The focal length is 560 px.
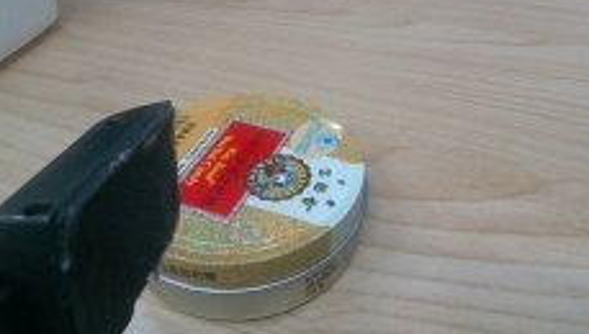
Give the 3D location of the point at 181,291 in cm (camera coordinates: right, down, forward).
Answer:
(-2.7, 3.0, 14.4)

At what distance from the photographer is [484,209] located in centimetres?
17.5

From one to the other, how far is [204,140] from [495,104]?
11.6 cm

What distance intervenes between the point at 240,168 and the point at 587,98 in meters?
0.15

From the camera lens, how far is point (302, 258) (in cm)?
14.0

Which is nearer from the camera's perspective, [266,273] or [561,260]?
[266,273]

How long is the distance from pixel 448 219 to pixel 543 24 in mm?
146

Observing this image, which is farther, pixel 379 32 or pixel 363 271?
pixel 379 32

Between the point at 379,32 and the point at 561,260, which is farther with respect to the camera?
the point at 379,32

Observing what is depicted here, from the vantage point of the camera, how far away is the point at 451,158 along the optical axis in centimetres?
19.3

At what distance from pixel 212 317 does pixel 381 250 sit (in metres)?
0.05

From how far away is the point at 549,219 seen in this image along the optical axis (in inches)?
6.69

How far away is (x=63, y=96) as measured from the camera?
229mm

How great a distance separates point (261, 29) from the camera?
0.27 meters

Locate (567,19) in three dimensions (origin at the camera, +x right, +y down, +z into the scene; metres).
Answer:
(0.138, -0.074, 0.266)

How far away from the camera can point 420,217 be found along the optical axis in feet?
0.57

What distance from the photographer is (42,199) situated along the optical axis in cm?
6.9

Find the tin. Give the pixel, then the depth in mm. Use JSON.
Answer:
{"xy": [261, 199], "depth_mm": 150}
